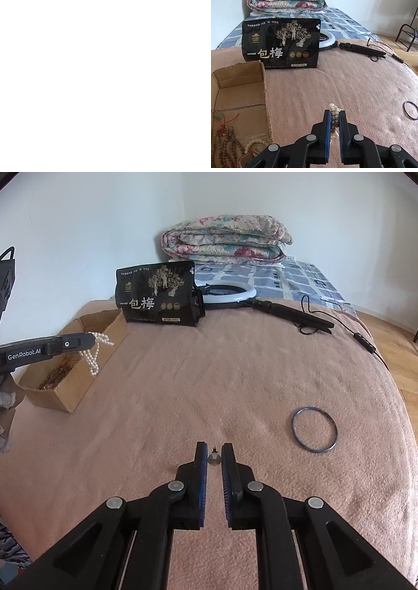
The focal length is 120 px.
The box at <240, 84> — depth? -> 11.7 in
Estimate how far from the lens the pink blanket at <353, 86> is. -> 13.0 in
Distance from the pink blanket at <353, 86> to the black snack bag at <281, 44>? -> 9.3 in
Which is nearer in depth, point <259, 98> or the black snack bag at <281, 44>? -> Point <259, 98>
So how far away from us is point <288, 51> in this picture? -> 13.2 in
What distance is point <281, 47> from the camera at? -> 13.0 in
